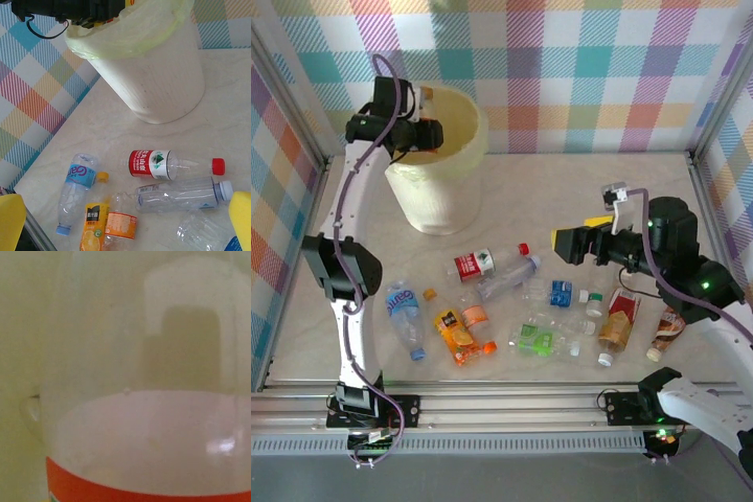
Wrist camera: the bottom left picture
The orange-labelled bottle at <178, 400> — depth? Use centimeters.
6.0 centimeters
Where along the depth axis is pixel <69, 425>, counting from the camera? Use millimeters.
67 millimeters
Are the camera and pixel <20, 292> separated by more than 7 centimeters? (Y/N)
Y
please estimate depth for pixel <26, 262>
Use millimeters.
151 millimeters
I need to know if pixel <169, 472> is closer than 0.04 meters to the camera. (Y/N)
N
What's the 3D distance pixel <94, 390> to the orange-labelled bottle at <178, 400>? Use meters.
0.018 meters
